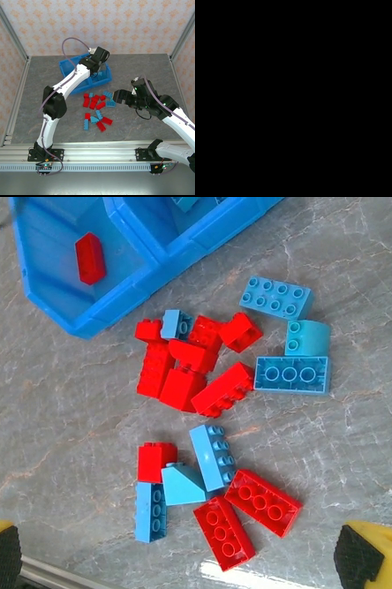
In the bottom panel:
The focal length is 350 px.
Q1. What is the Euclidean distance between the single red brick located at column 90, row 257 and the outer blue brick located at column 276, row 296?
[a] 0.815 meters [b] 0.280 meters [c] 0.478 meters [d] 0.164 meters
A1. b

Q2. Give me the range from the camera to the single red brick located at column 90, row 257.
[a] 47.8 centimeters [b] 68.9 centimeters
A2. a

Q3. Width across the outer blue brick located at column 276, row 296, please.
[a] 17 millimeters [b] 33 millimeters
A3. b

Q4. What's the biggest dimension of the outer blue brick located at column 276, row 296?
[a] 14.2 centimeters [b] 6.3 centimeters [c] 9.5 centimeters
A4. b

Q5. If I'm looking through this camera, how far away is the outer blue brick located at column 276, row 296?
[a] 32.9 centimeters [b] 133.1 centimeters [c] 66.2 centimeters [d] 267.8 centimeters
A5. a

